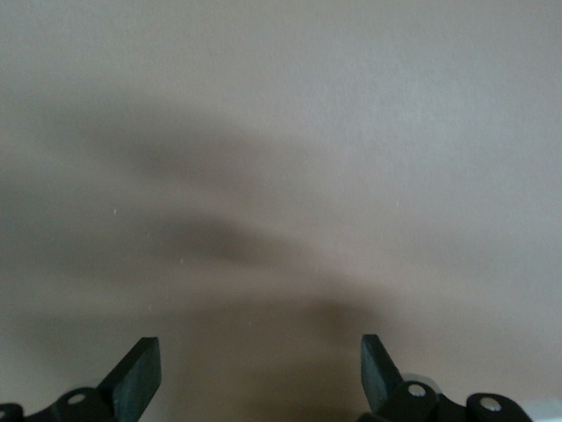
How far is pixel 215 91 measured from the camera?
0.24 metres

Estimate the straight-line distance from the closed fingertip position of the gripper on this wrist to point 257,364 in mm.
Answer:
153

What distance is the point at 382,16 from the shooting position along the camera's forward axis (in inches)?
8.90

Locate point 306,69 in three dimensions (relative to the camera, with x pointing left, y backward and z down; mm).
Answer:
(-15, -235, -100)

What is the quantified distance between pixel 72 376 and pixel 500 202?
39.2cm

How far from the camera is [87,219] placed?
0.865 feet

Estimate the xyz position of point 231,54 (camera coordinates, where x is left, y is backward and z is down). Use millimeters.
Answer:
(36, -232, -109)

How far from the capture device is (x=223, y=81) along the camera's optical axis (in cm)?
23.7

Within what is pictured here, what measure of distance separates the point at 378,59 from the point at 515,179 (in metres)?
0.14

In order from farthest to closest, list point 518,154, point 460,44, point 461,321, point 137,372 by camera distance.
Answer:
point 461,321, point 518,154, point 460,44, point 137,372

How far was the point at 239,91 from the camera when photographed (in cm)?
23.9

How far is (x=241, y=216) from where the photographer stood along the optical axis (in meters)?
0.26

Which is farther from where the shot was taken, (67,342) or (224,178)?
(67,342)

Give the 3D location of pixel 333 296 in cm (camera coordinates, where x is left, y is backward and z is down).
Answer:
(-4.1, -28.3, 6.8)

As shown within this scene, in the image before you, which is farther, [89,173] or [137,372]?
[89,173]

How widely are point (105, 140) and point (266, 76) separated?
0.13 metres

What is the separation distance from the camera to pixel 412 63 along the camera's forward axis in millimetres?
234

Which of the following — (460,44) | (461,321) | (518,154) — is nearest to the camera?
(460,44)

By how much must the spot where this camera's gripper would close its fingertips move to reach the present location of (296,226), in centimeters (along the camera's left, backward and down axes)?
(-2.0, -10.2, -5.3)

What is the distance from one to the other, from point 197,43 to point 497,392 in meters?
0.39

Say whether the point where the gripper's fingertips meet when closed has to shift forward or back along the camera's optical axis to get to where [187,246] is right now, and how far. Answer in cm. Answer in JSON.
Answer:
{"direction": "forward", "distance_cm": 10.6}

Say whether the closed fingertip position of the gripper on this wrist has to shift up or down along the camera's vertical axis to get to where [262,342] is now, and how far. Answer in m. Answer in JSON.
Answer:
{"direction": "down", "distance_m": 0.048}

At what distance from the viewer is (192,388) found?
1.008ft

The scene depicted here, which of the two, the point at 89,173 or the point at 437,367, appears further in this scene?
the point at 437,367

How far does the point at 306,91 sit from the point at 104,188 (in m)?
0.17

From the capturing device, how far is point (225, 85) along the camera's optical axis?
23.8 centimetres

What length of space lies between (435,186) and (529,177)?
0.234 ft
